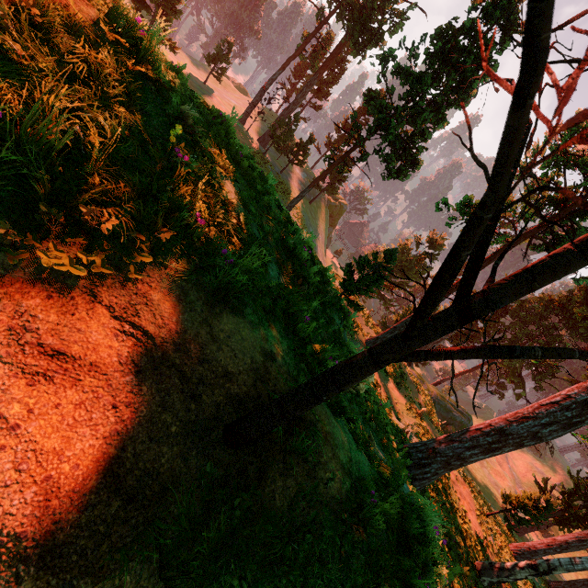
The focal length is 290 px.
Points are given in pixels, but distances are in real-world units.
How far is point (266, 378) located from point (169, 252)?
1364 millimetres

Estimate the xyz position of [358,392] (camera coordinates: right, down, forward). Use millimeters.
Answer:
(1460, 2226, 6625)

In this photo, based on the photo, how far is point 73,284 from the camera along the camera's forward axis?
1.74 m

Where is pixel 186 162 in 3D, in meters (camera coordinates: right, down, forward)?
(-1.06, -1.29, 2.88)

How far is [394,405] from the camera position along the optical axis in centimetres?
1733

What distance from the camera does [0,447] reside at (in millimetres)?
1225

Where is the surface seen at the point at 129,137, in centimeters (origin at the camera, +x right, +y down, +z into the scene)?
(-136, -130, 243)

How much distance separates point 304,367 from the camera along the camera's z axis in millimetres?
3596

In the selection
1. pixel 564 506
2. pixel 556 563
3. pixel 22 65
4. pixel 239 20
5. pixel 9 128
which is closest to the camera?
pixel 9 128

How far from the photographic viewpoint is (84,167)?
1815 millimetres

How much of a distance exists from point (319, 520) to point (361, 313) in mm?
21395

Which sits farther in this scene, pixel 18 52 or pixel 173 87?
pixel 173 87

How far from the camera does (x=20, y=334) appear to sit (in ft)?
4.79

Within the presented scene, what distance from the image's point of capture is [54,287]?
1.65 m

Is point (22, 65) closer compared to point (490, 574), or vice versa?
point (22, 65)

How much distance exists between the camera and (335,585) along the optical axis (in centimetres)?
220

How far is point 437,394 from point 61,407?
33.5 m

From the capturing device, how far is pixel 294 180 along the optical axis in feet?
146

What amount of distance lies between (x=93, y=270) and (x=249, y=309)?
1.47 metres

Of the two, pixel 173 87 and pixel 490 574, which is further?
pixel 490 574

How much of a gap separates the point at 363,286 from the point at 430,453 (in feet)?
35.8

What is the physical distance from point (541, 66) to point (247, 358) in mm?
2407

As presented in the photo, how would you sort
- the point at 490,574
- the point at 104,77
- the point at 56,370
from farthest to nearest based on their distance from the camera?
the point at 490,574 → the point at 104,77 → the point at 56,370
